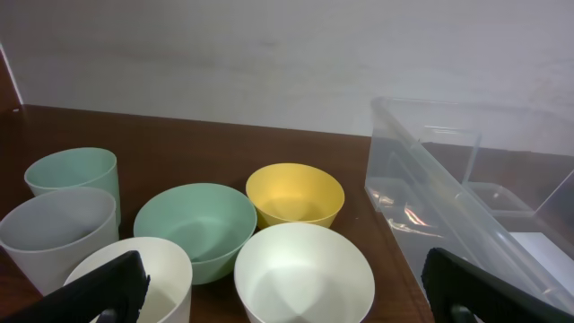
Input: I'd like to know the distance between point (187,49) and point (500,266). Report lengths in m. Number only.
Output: 0.567
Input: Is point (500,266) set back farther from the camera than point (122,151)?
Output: nope
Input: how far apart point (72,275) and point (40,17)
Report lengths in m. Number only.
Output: 0.578
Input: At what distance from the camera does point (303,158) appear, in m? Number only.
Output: 0.518
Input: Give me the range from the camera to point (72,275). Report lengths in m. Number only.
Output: 0.180
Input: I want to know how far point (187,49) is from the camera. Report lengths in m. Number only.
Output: 0.552
